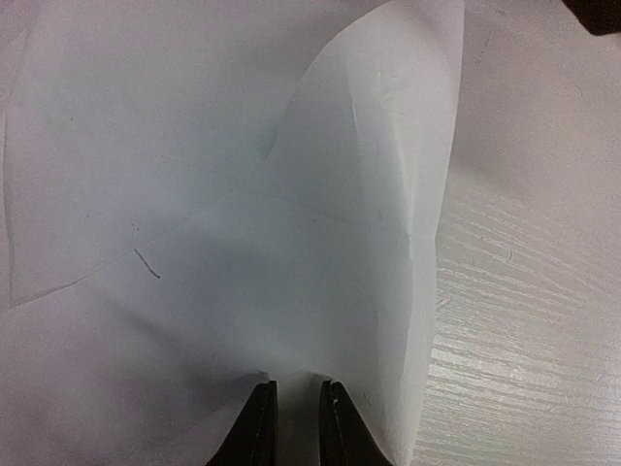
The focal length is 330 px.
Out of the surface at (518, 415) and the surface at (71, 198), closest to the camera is the surface at (518, 415).
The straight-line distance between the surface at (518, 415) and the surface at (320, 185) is 4.4 inches.
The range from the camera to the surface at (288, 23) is 6.0 inches.
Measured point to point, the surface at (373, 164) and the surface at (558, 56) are 5.6 inches apart.
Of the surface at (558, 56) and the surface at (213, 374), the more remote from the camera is the surface at (558, 56).
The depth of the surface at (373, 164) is 4.7 inches.
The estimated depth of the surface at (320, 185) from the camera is 4.6 inches.
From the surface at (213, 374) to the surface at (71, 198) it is 4.2 inches.
